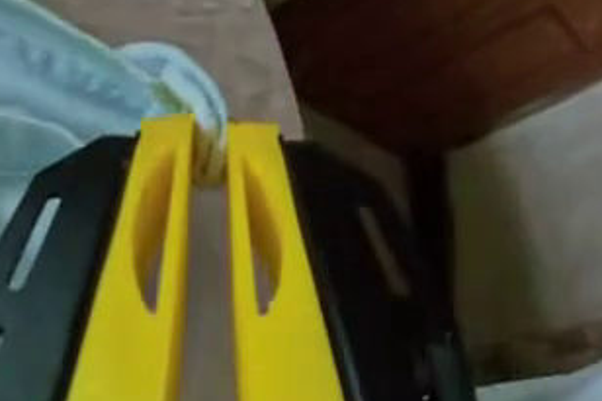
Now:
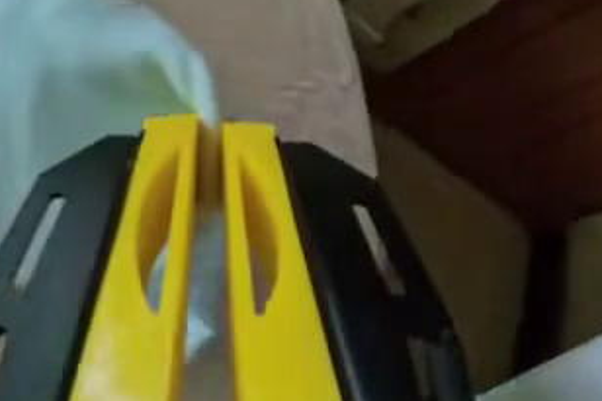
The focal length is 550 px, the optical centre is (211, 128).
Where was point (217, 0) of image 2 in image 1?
out of view
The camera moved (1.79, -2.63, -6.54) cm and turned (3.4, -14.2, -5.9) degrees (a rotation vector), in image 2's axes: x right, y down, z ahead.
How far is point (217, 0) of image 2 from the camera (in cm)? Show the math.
Same point in image 1: out of view, so can't triangulate
Depth by eye ~ 46.7 cm
